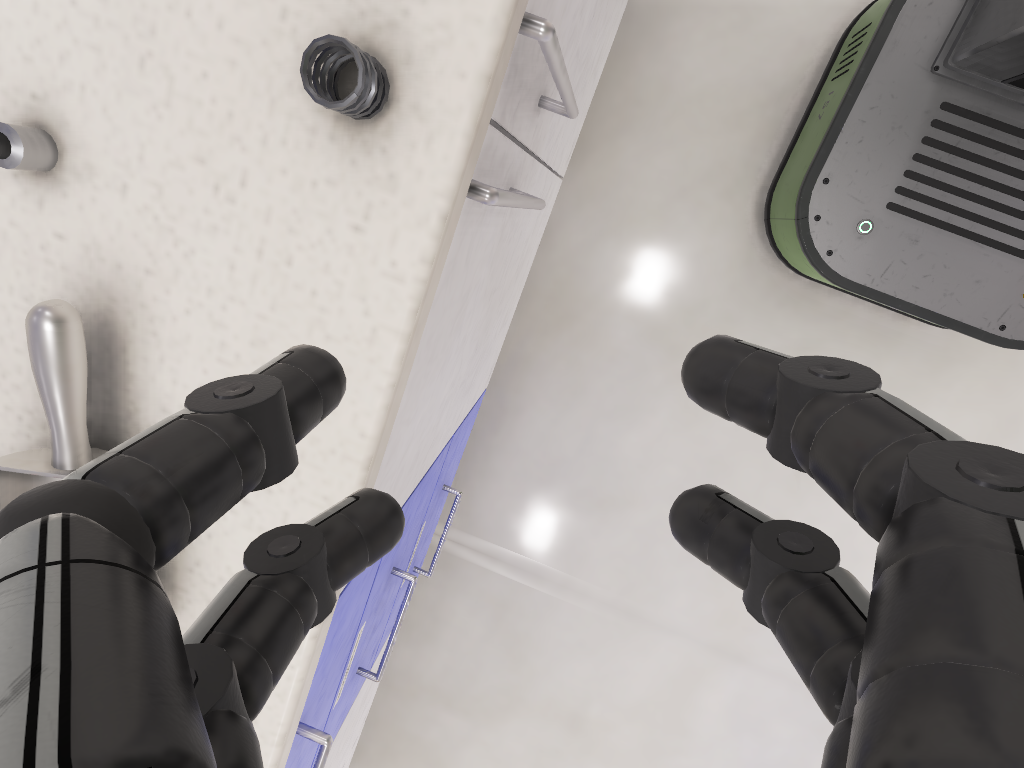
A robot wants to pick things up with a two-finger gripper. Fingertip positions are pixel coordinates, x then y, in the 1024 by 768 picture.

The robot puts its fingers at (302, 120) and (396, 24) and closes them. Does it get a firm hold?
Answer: Yes

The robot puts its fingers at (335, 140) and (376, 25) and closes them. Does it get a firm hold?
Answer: Yes

